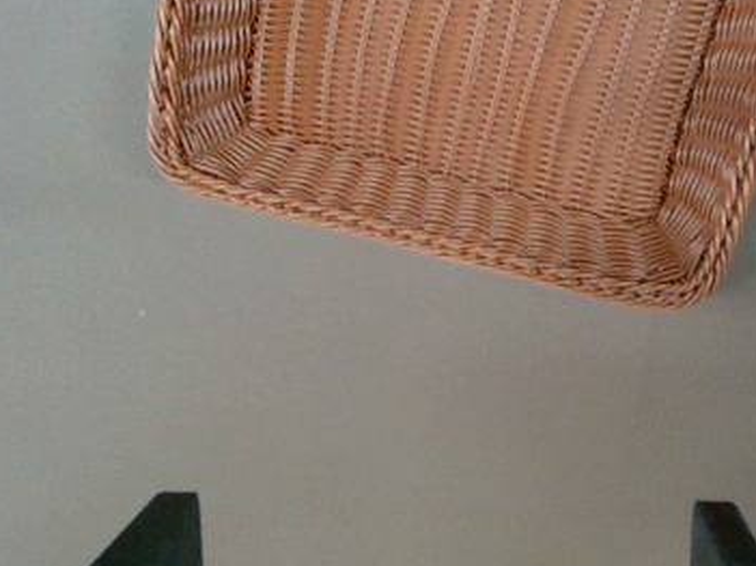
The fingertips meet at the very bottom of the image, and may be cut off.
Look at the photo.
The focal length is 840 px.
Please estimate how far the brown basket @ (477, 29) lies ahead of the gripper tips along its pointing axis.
Still 36.1 cm.
